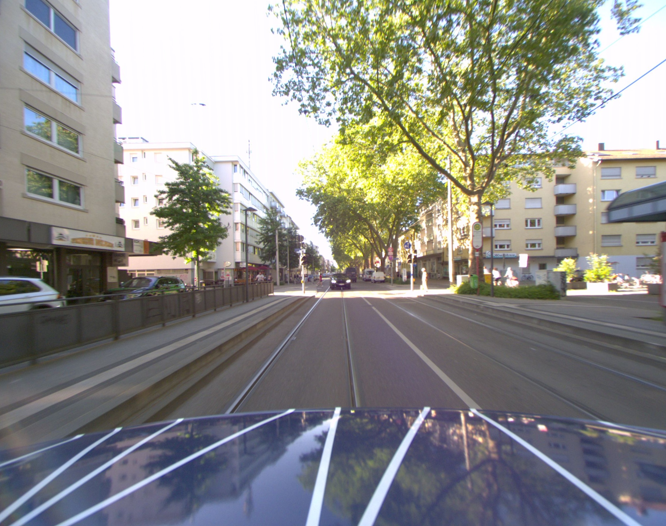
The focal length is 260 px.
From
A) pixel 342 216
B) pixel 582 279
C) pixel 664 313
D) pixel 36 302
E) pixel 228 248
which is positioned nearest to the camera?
pixel 664 313

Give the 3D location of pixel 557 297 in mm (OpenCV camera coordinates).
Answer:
(10480, 1637, 11973)

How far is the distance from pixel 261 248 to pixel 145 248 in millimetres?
29325

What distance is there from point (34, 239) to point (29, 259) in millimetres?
5563

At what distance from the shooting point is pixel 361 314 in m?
10.8

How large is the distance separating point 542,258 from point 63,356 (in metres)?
42.3

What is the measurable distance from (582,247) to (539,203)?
7.40m

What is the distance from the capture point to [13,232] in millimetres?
9749

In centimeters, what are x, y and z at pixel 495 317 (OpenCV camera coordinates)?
(516, 174, 812)

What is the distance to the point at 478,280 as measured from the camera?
1310 cm

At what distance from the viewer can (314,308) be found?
12.7 meters

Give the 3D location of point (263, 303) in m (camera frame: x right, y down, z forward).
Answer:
(-3.39, 2.01, 12.89)

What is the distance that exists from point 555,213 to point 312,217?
33.9 m

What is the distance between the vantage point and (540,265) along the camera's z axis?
34.0m

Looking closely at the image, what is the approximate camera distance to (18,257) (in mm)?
13991

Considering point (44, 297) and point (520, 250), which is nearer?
point (44, 297)

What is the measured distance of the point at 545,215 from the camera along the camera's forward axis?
34030 mm

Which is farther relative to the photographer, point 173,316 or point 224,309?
point 224,309

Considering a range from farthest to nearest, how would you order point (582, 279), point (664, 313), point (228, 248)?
point (228, 248), point (582, 279), point (664, 313)

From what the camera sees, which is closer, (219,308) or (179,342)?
(179,342)

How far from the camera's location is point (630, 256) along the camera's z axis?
30857 millimetres

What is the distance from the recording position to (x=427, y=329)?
776 centimetres

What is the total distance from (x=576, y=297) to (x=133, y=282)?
25.6m
